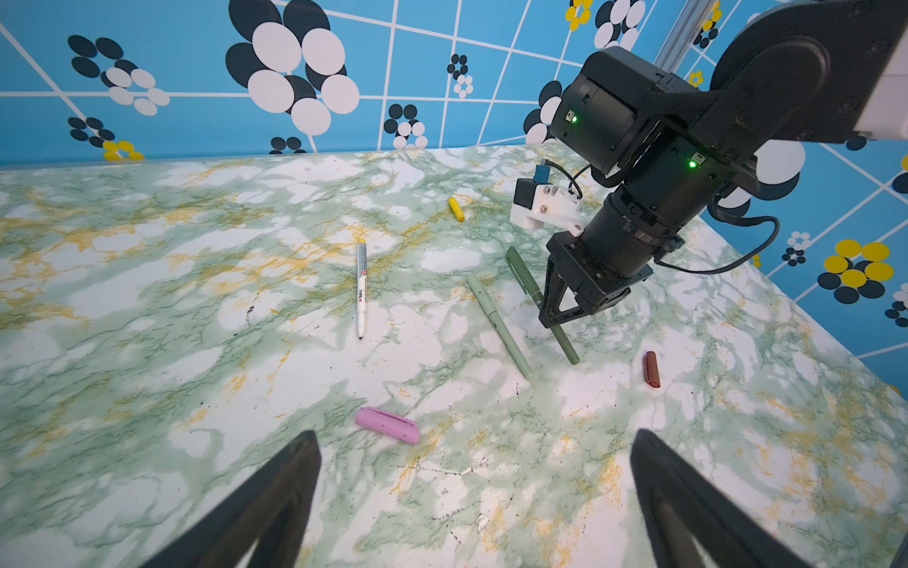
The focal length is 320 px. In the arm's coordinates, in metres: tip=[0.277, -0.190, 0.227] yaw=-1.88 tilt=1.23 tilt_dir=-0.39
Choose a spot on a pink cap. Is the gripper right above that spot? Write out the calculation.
Pink cap: pixel (388, 425)
Going straight down, the gripper lands at: (409, 534)
Error right in the picture ≈ -0.027 m
Error up in the picture ≈ 0.069 m
Picture right, in the arm's axes = (cos(yaw), sin(yaw)) = (cos(-1.88), sin(-1.88)) = (-0.304, -0.953)
Picture up, in the arm's axes = (-sin(yaw), cos(yaw)) = (0.953, -0.304)
Move = error right × picture right + error up × picture up = -0.027 × (-0.304, -0.953) + 0.069 × (0.953, -0.304) = (0.074, 0.005) m
Target = tip + move = (0.277, -0.190) + (0.074, 0.005) = (0.351, -0.185) m
Length of the move = √(0.074² + 0.005²) = 0.074 m
Lined up (within 0.02 m)? 0.074 ≥ 0.02, so no
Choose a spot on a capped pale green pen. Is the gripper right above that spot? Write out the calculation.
Capped pale green pen: pixel (499, 324)
Going straight down, the gripper lands at: (409, 534)
Error right in the picture ≈ 0.081 m
Error up in the picture ≈ 0.178 m
Picture right, in the arm's axes = (cos(yaw), sin(yaw)) = (cos(-1.88), sin(-1.88)) = (-0.304, -0.953)
Picture up, in the arm's axes = (-sin(yaw), cos(yaw)) = (0.953, -0.304)
Move = error right × picture right + error up × picture up = 0.081 × (-0.304, -0.953) + 0.178 × (0.953, -0.304) = (0.145, -0.131) m
Target = tip + move = (0.277, -0.190) + (0.145, -0.131) = (0.422, -0.321) m
Length of the move = √(0.145² + (-0.131)²) = 0.195 m
Lined up (within 0.02 m)? 0.195 ≥ 0.02, so no
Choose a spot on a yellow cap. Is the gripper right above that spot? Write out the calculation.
Yellow cap: pixel (457, 208)
Going straight down, the gripper lands at: (409, 534)
Error right in the picture ≈ 0.024 m
Error up in the picture ≈ 0.359 m
Picture right, in the arm's axes = (cos(yaw), sin(yaw)) = (cos(-1.88), sin(-1.88)) = (-0.304, -0.953)
Picture up, in the arm's axes = (-sin(yaw), cos(yaw)) = (0.953, -0.304)
Move = error right × picture right + error up × picture up = 0.024 × (-0.304, -0.953) + 0.359 × (0.953, -0.304) = (0.335, -0.132) m
Target = tip + move = (0.277, -0.190) + (0.335, -0.132) = (0.612, -0.322) m
Length of the move = √(0.335² + (-0.132)²) = 0.360 m
Lined up (within 0.02 m)? 0.360 ≥ 0.02, so no
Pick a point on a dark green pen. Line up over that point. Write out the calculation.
Dark green pen: pixel (564, 344)
Going straight down, the gripper lands at: (409, 534)
Error right in the picture ≈ 0.154 m
Error up in the picture ≈ 0.159 m
Picture right, in the arm's axes = (cos(yaw), sin(yaw)) = (cos(-1.88), sin(-1.88)) = (-0.304, -0.953)
Picture up, in the arm's axes = (-sin(yaw), cos(yaw)) = (0.953, -0.304)
Move = error right × picture right + error up × picture up = 0.154 × (-0.304, -0.953) + 0.159 × (0.953, -0.304) = (0.105, -0.195) m
Target = tip + move = (0.277, -0.190) + (0.105, -0.195) = (0.382, -0.385) m
Length of the move = √(0.105² + (-0.195)²) = 0.221 m
Lined up to begin with (within 0.02 m)? 0.221 ≥ 0.02, so no
